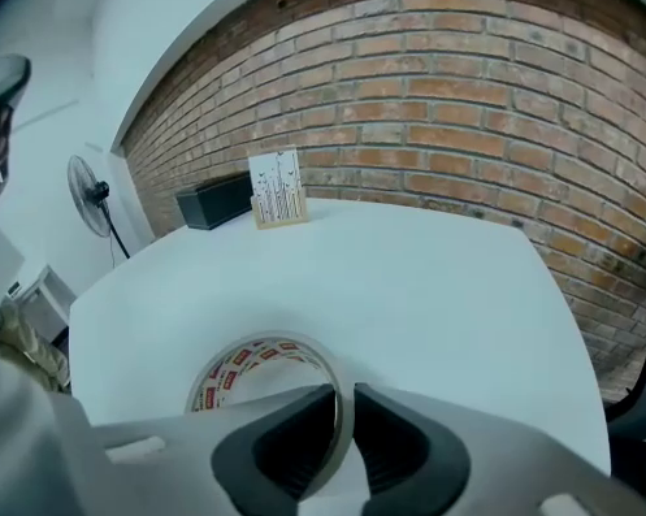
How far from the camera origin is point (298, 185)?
379 millimetres

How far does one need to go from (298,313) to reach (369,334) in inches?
2.93

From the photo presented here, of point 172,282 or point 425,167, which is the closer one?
point 172,282

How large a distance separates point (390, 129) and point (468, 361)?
1.794ft

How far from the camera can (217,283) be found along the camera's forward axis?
0.835ft

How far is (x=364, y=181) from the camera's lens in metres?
0.567

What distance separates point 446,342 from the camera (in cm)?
13.9

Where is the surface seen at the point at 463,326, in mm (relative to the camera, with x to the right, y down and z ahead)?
(131, 62, 149)

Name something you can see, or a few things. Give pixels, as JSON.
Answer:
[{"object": "tape", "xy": [269, 343]}]

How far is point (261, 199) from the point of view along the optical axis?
37.9 centimetres

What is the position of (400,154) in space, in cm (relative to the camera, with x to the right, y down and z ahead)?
(20.0, -28.3, 47.7)

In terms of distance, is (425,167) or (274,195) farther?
(425,167)

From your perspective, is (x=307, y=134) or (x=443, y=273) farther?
(x=307, y=134)

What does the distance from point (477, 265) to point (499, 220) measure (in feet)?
1.079

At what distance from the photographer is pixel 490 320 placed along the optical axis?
0.485 feet

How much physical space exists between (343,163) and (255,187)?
316 mm

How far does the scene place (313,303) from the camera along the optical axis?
20.2cm

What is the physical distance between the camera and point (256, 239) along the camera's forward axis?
0.358 metres
